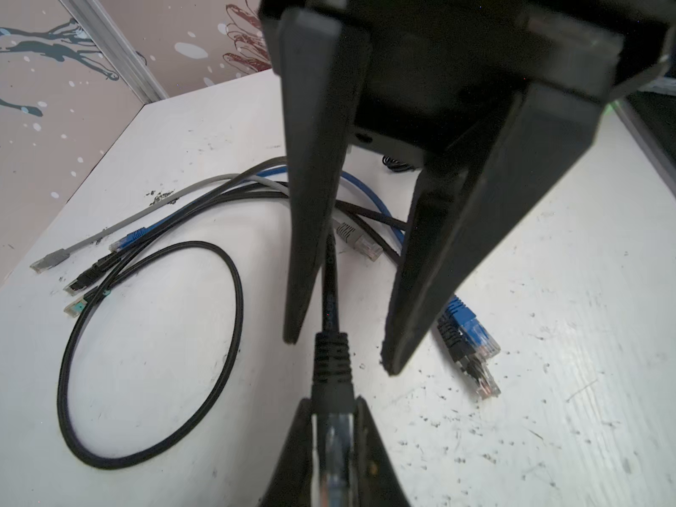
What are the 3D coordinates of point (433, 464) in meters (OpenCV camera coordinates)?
(0.051, 0.105, 0.156)

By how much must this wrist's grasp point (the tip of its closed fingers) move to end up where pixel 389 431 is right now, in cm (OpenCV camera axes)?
(3.3, 4.8, 7.3)

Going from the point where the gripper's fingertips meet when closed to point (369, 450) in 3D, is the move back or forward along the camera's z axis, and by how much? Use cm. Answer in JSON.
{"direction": "back", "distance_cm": 2.3}

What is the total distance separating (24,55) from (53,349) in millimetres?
475

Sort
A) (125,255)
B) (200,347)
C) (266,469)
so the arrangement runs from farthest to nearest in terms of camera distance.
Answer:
(125,255), (200,347), (266,469)

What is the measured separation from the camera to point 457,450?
0.16 meters

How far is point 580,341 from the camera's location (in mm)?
167

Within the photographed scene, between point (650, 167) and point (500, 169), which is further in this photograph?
point (650, 167)

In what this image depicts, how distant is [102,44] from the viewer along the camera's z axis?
54.0 cm

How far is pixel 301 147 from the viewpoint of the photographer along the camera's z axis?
0.07 m

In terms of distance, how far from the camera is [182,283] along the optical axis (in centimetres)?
28.0

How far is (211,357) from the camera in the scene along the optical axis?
0.23 metres

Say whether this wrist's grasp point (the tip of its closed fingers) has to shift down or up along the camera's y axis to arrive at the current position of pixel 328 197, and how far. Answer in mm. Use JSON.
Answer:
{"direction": "up", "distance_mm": 62}

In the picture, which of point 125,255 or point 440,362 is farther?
point 125,255

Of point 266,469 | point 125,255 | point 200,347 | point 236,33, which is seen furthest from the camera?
point 236,33

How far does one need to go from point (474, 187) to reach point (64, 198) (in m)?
0.66

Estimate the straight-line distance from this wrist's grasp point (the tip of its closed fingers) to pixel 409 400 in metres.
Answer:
0.10

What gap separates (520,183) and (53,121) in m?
0.70

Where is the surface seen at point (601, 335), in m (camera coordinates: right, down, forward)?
(0.149, 0.043, 0.166)

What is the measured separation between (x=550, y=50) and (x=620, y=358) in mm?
171

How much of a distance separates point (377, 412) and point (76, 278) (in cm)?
37.9

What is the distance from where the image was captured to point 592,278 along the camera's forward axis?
0.600ft

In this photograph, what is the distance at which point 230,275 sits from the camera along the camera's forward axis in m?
0.27

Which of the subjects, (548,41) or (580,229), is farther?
(580,229)

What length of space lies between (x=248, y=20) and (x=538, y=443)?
0.66 meters

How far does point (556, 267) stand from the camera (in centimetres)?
19.2

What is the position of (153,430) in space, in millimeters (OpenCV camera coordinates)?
(-136, 121, 207)
